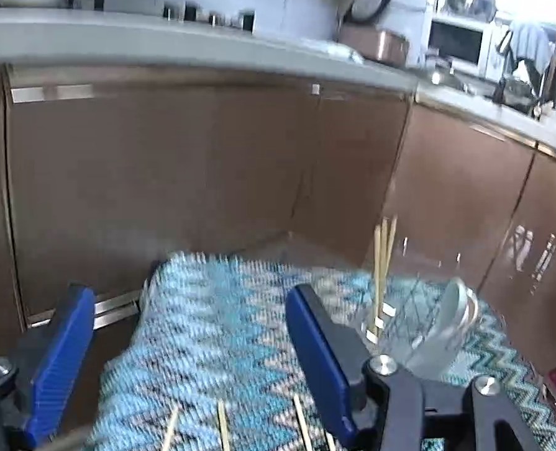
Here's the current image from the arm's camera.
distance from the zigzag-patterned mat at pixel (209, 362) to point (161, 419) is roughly 9.8 cm
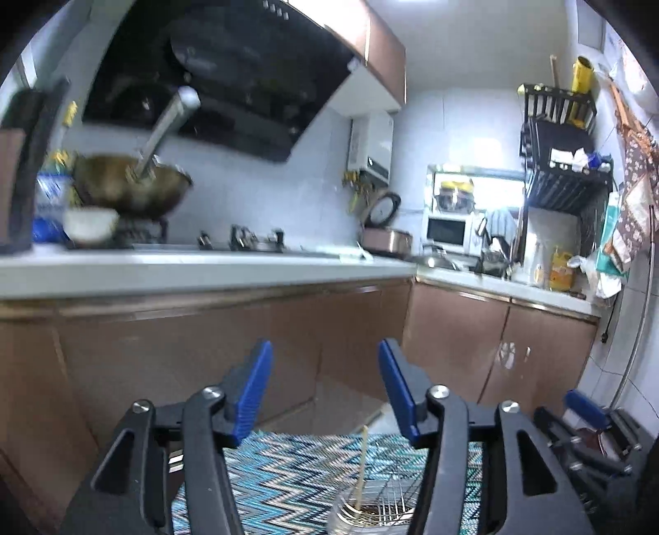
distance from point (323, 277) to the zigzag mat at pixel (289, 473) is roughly 41.6 cm
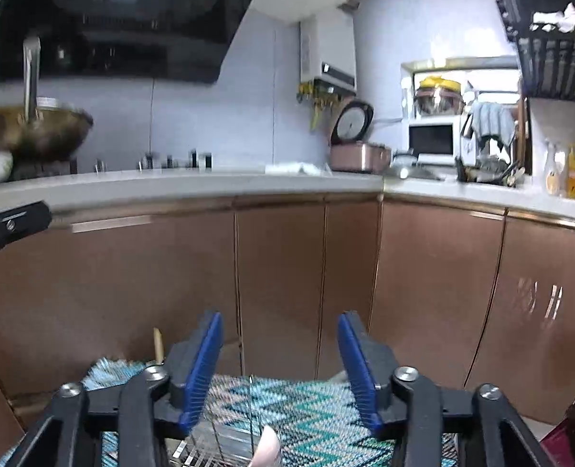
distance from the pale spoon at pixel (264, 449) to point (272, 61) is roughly 149.2 cm
